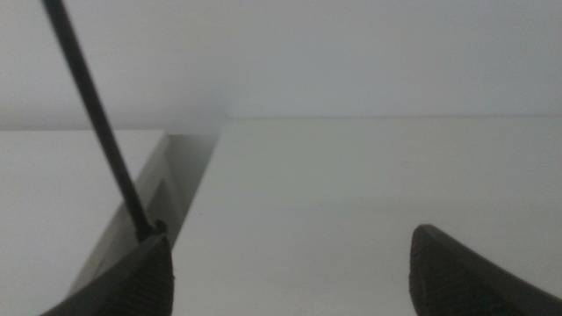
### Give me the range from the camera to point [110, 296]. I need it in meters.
0.082 meters

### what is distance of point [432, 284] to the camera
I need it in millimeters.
102 millimeters

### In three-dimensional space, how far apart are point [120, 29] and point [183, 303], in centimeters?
42.9 centimeters

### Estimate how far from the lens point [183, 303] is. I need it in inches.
16.3 inches

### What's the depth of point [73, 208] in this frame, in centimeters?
52.9 centimeters

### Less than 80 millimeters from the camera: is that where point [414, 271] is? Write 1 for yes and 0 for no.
0

